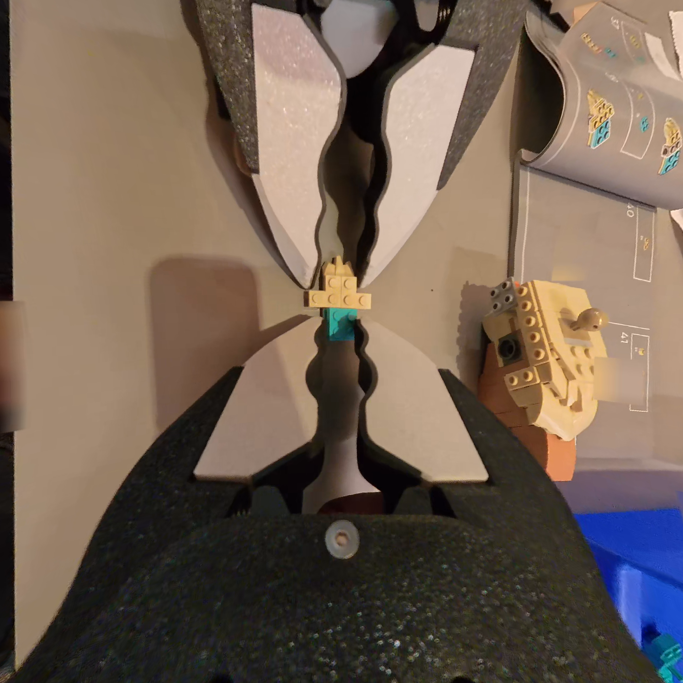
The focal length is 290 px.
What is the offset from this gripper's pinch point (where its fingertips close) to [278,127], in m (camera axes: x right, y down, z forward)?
(-0.021, -0.061, -0.050)

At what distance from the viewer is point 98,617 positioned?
0.041m

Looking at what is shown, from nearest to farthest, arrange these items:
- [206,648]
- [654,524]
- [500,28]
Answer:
[206,648] → [500,28] → [654,524]

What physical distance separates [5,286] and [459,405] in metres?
0.187

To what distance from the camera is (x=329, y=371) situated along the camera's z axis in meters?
0.153

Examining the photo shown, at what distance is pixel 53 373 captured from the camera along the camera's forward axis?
4.82 inches

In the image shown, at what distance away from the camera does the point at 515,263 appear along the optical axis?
0.182 metres

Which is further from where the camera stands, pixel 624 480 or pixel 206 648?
pixel 624 480

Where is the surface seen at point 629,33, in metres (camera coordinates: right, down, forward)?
(0.219, -0.235, 0.218)

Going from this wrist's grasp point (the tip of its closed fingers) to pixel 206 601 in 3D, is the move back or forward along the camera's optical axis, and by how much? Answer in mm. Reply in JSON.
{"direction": "back", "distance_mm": 102}

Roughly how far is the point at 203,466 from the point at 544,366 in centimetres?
13.7

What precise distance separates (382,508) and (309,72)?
186 mm

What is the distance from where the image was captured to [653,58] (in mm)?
217

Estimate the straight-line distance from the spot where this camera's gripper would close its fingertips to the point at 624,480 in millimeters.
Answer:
233

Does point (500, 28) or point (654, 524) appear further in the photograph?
point (654, 524)

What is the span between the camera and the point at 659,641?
0.189 metres

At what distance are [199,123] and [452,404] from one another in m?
0.174

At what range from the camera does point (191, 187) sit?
14.0 centimetres

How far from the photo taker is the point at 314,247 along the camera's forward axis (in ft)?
0.403

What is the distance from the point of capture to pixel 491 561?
47mm

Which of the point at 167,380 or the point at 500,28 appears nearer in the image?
the point at 500,28

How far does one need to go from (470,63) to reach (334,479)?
0.585ft

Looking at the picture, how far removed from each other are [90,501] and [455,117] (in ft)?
0.694

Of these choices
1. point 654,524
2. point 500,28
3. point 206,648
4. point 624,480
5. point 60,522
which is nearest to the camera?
point 206,648

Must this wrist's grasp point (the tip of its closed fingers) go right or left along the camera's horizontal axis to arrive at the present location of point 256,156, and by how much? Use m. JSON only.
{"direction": "left", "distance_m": 0.029}

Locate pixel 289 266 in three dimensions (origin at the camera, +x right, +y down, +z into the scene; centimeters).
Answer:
(-2.5, -3.6, 13.6)

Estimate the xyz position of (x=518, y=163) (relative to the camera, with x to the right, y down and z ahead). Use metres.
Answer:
(0.115, -0.116, 0.186)
